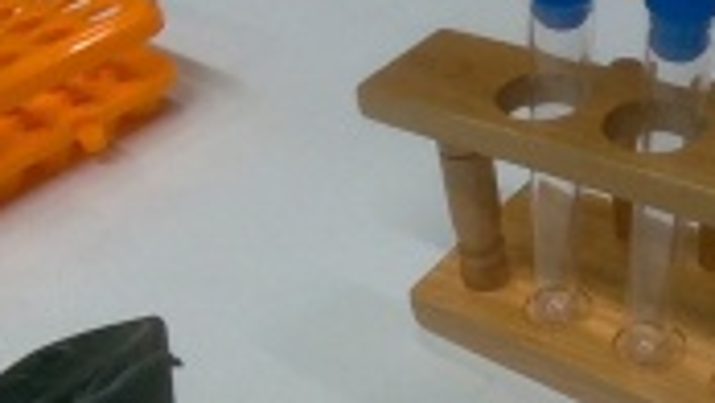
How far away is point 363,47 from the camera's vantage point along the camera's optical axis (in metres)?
0.440

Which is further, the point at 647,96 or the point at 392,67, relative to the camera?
the point at 392,67

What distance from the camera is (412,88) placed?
223 mm

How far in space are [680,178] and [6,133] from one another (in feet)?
0.994

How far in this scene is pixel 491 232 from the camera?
0.822 ft

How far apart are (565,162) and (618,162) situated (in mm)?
14

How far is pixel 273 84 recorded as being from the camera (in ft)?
1.415

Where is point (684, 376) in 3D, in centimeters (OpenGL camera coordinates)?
(8.4, -4.5, -21.9)

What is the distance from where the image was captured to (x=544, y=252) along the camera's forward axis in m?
0.233

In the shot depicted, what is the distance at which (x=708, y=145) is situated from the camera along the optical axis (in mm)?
178

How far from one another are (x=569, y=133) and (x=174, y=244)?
0.627 ft

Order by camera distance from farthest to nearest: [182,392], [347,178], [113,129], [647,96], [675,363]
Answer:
[113,129] → [347,178] → [182,392] → [675,363] → [647,96]

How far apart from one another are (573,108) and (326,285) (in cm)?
12.9

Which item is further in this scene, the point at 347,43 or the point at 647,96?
the point at 347,43

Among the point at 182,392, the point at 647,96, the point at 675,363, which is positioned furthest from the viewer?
the point at 182,392

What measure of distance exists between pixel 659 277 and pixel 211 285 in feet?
0.544

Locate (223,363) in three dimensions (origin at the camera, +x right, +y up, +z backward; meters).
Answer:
(-0.041, -0.051, -0.287)

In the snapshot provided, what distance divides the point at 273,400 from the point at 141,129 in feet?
0.620

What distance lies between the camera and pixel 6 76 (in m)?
0.377

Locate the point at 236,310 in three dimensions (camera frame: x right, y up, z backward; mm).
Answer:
(-39, -37, -307)

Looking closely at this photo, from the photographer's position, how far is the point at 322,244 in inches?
12.79

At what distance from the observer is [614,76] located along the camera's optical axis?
0.679 feet

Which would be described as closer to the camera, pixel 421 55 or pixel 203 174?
pixel 421 55
